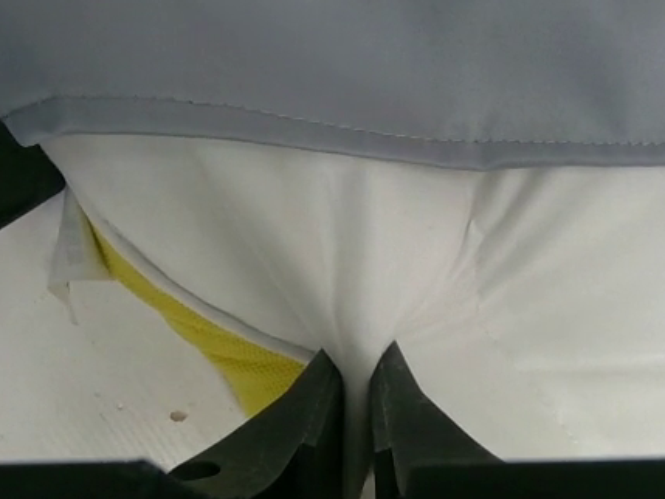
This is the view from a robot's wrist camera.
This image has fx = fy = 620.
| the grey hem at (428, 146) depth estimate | 180 mm |
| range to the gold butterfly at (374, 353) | gold butterfly not visible |
